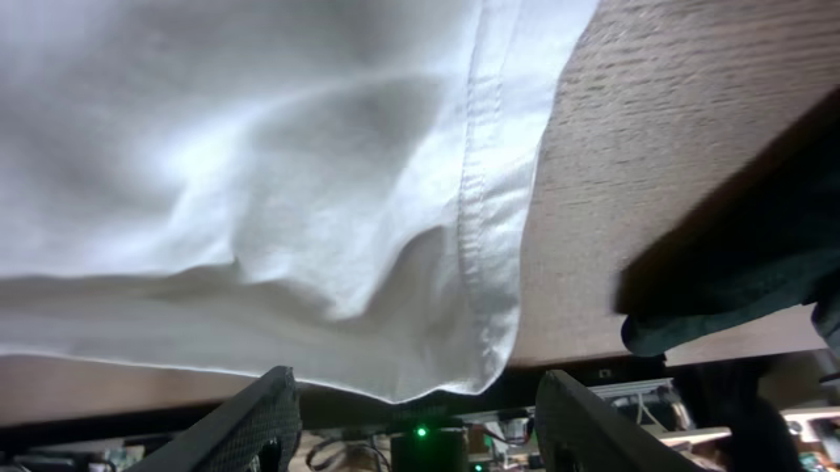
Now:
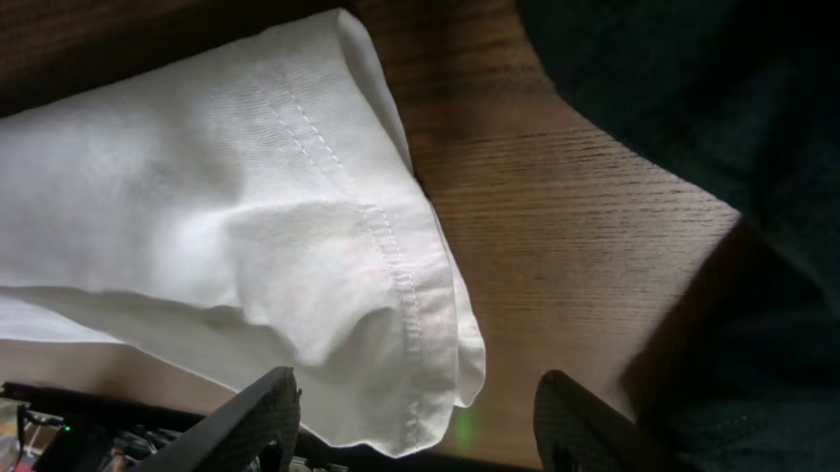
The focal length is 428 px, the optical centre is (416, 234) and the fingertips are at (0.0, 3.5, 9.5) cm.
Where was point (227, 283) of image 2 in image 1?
[219, 230]
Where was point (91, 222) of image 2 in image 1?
out of view
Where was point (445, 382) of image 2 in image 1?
[508, 298]
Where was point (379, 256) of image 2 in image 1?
[461, 156]
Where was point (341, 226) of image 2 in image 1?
[438, 114]
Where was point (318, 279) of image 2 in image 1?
[386, 200]
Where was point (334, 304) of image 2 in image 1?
[389, 232]
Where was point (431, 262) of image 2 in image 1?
[518, 157]
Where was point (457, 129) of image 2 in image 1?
out of view
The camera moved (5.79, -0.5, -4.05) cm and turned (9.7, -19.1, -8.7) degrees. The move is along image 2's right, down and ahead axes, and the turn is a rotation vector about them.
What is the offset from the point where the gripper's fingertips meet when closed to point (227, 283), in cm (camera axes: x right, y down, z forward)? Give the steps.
In image 1: (219, 230)
Lens distortion: small
Corrected for the turn = (219, 230) rotated by (-9.7, 19.1, 8.7) degrees = (370, 283)
Parallax in x = 370 - 227 = 143 px
Pixels from centre = 370 - 416 = -46 px
Depth = (focal length × move right - pixels from centre × move ahead) / parallax = (428 × 5.79 - (-46) × (-4.05)) / 143 = (2478.12 - 186.3) / 143 = 2291.82 / 143 = 16.0 cm
Right of the camera = (x - centre x) × depth / focal length = (227 - 416) × 16.0 / 428 = -7.1 cm
Down from the camera = (y - centre y) × depth / focal length = (283 - 234) × 16.0 / 428 = 1.8 cm
Offset = (right, down, depth) - fingertips = (-7.1, 1.8, 16.0) - (0.0, 3.5, 9.5) = (-7.1, -1.7, 6.5) cm
Between the fingers? no
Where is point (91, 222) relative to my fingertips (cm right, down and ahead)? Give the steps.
In image 1: out of view, so can't triangulate
Estimated depth ≈ 14.9 cm
Right of the camera ≈ -11.5 cm
Down from the camera ≈ -0.4 cm
Offset = (right, down, depth) - fingertips = (-11.5, -0.4, 14.9) - (0.0, 3.5, 9.5) = (-11.5, -3.9, 5.4) cm
Between the fingers? no
